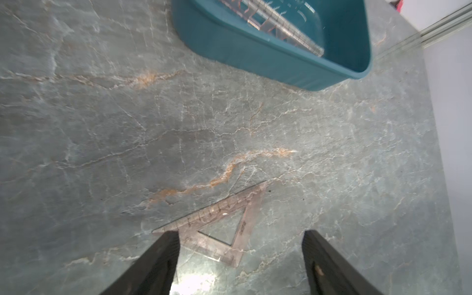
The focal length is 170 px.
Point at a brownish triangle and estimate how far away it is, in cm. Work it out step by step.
Pixel: (212, 213)
Endpoints: (209, 205), (237, 266)
Span in the image = √((237 - 209)² + (266 - 205)²) = 67 px
True span ≈ 6.4 cm
Depth = focal length · true span / span in the image = 170 · 6.4 / 67 = 16.2 cm
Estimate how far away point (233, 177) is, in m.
0.175
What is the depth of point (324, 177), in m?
0.232
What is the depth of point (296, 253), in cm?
19.4
